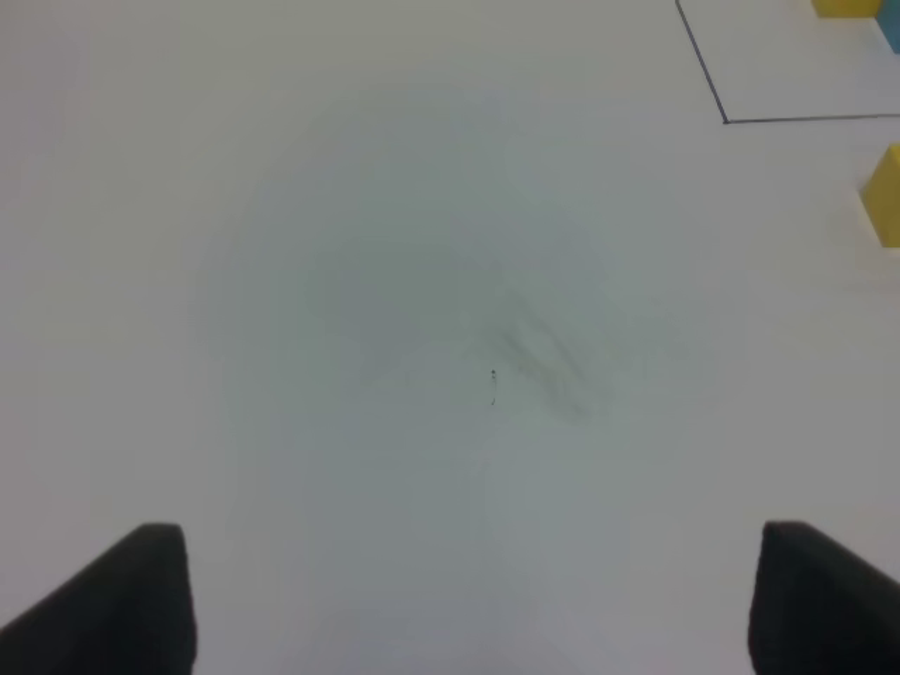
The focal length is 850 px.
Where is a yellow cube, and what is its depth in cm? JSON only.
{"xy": [879, 210], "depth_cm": 47.6}
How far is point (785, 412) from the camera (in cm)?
41.3
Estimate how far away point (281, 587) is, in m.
0.356
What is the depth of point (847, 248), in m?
0.473
